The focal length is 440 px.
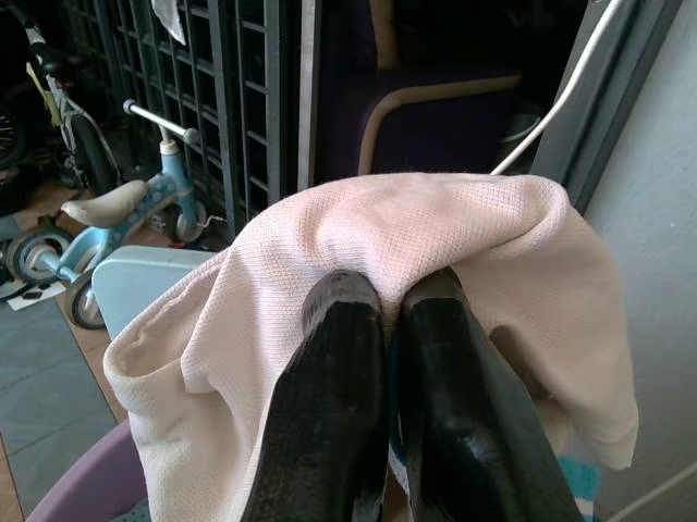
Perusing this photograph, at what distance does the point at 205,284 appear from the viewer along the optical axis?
11.8 centimetres

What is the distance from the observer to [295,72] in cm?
110.7

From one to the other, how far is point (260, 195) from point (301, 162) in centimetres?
15.4

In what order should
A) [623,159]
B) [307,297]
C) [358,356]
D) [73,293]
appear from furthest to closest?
1. [73,293]
2. [623,159]
3. [307,297]
4. [358,356]

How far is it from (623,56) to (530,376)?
529 millimetres

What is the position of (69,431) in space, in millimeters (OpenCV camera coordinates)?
(-583, 368, 917)

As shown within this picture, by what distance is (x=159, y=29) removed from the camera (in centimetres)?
129.8

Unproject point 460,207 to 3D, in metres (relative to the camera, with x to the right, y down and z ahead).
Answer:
(0.022, -0.010, 0.088)

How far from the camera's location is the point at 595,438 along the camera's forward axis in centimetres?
11.7

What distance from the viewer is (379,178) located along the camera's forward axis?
0.108 metres

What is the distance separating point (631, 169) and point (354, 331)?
63.9 cm

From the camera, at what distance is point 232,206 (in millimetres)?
1292

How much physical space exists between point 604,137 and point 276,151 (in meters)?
0.770

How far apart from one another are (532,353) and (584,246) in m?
0.029

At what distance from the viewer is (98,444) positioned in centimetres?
29.5

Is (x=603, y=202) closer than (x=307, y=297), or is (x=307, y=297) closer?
(x=307, y=297)

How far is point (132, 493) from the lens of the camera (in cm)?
31.9

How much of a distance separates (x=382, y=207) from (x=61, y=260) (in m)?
1.303

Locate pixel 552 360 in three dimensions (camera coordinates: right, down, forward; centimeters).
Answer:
(5.0, 2.6, 10.9)

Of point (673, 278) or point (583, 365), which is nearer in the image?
point (583, 365)

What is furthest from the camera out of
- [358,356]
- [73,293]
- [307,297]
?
[73,293]

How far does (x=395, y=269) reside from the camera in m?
0.079
